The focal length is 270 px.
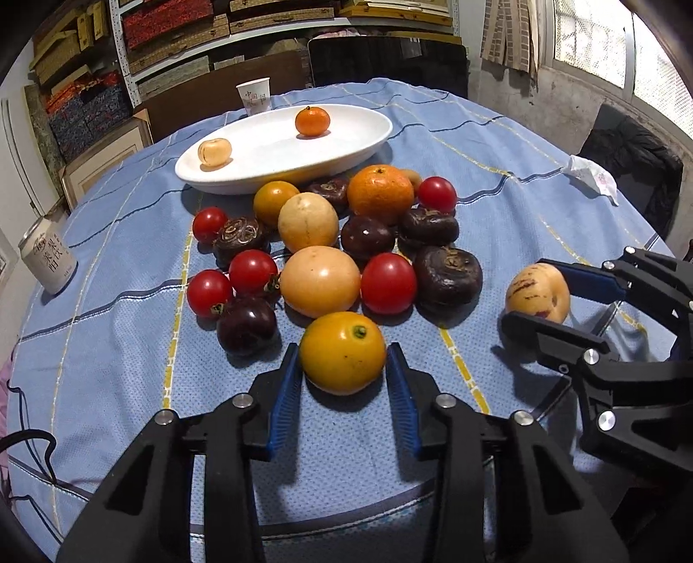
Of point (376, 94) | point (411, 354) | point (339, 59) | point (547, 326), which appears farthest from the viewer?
point (339, 59)

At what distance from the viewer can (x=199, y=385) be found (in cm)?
12.2

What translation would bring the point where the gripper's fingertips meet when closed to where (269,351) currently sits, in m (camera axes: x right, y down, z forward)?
(-0.038, 0.000, 0.004)

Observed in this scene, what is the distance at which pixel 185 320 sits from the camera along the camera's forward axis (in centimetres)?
15.2

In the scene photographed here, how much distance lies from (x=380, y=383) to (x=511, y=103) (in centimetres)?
178.1

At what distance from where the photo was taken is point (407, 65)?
1.194 m

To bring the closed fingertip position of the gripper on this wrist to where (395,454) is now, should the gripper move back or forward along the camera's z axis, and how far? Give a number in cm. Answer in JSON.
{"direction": "back", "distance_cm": 3.5}

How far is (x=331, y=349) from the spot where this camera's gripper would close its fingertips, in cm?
3.5

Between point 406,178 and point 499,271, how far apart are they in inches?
3.57

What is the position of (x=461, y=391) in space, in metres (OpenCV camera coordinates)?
(0.057, 0.051, 0.111)

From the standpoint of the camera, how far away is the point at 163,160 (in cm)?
38.7

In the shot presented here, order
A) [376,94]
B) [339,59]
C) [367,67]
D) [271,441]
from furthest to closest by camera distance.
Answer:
[339,59] → [367,67] → [376,94] → [271,441]

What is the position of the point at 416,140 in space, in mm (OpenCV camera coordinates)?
(91, -179, 285)

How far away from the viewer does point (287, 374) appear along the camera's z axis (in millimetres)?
94

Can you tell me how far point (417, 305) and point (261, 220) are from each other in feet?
0.401

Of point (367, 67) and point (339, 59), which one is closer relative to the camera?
point (367, 67)

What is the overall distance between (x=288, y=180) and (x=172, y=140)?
52.7 centimetres

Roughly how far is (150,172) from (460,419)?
53.8 cm

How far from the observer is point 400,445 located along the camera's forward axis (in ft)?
0.323

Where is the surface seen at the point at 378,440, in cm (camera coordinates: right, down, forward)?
(1.6, 6.8, 10.1)

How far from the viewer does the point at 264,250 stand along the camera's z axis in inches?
6.92

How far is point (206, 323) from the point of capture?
14.9 cm

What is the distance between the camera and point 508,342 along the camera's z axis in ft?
0.403

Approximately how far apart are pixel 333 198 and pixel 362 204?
0.030m

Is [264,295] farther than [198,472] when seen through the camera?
Yes

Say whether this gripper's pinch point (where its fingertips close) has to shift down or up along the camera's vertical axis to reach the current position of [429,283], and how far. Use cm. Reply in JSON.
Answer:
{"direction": "up", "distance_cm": 3.6}
